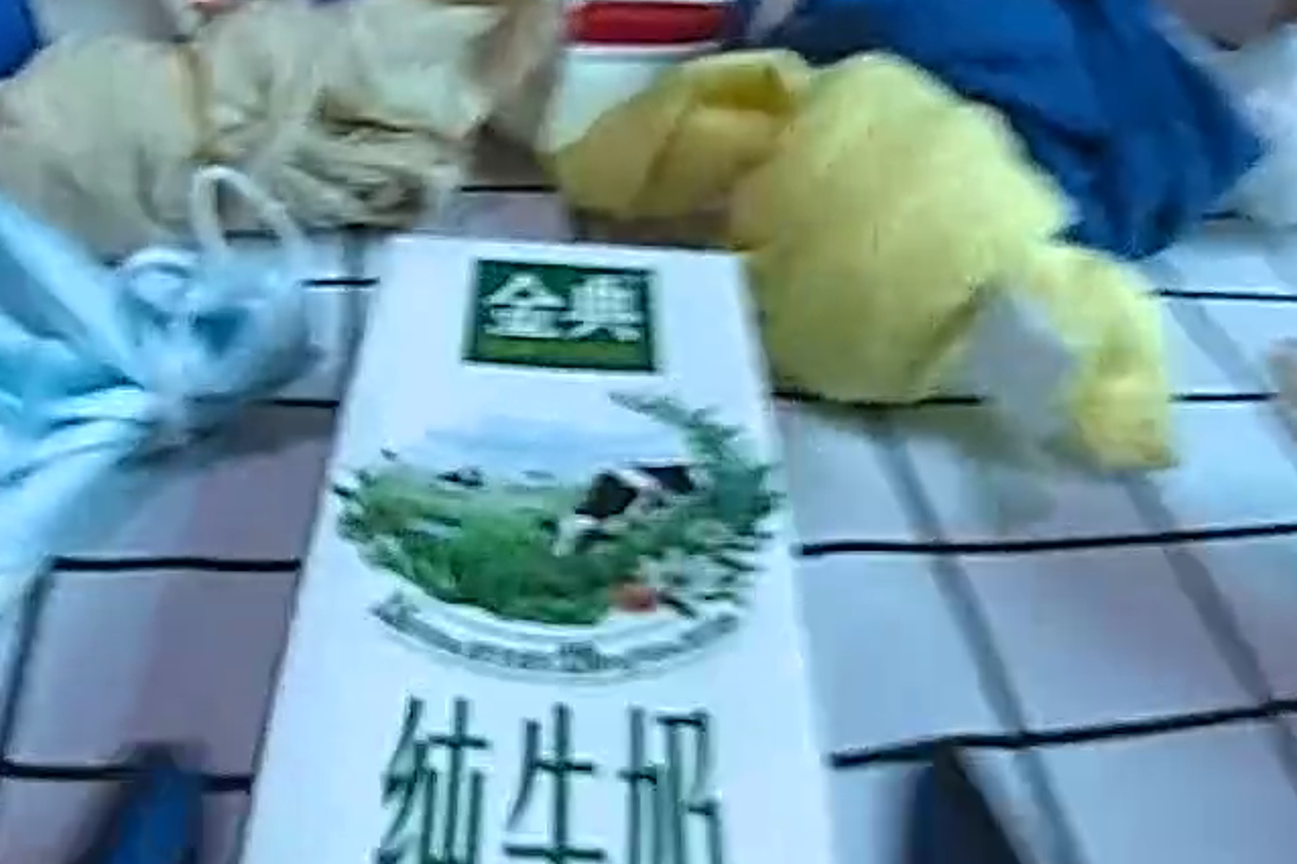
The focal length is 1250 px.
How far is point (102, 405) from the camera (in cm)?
17.7
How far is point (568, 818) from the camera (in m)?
0.10
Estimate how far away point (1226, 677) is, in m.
0.17
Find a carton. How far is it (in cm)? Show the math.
Position in the image: (558, 728)
Edges: (268, 727), (828, 756)
Size in pixels = √((828 - 268)² + (756 - 727)²) = 561 px
Physical size ≈ 4.9 cm
Depth = focal length · physical size / size in pixels = 1250 · 4.9 / 561 = 10.9 cm
